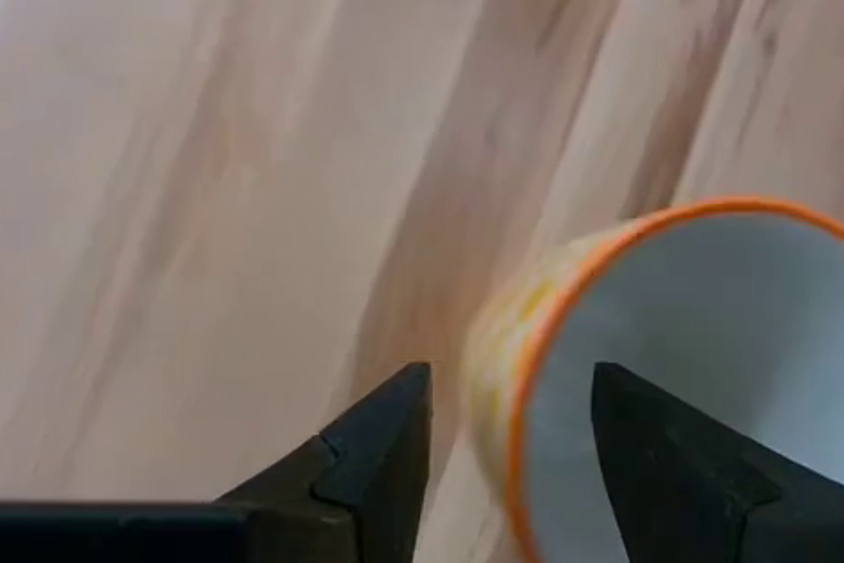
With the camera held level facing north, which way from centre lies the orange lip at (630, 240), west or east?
east
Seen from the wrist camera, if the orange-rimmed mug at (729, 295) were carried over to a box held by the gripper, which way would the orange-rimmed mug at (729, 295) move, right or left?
left
